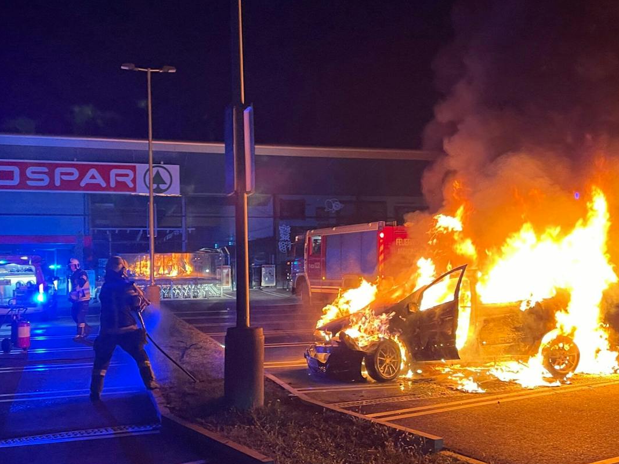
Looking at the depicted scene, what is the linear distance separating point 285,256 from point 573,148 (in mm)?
26904

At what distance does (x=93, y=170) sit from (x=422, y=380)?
25429 mm

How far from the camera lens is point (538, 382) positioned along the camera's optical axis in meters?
9.55

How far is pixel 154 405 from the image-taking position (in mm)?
8433

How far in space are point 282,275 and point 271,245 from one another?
142 inches

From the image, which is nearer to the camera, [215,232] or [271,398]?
[271,398]

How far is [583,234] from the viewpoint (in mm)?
11090

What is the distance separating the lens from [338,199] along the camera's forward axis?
41.2m

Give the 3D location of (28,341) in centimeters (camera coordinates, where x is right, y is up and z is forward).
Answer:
(-537, -209, 1343)

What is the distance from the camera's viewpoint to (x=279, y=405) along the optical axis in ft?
25.1

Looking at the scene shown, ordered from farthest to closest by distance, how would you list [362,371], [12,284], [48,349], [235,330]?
[12,284], [48,349], [362,371], [235,330]

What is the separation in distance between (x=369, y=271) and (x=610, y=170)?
8963 millimetres

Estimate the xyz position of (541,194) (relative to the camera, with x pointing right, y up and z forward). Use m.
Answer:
(3.86, 0.62, 11.71)

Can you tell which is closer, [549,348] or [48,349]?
[549,348]

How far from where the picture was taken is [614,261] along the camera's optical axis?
12.2 meters

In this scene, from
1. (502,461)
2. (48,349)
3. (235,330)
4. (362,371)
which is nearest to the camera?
(502,461)

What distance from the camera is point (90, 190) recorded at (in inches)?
1262

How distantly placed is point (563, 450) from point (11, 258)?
64.4 ft

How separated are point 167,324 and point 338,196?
24.5m

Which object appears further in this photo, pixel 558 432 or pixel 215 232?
pixel 215 232

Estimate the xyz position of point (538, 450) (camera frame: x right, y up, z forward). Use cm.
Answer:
(201, -193, 612)

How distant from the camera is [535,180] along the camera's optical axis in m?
12.0

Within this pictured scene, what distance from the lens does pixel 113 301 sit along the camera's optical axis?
29.3 ft
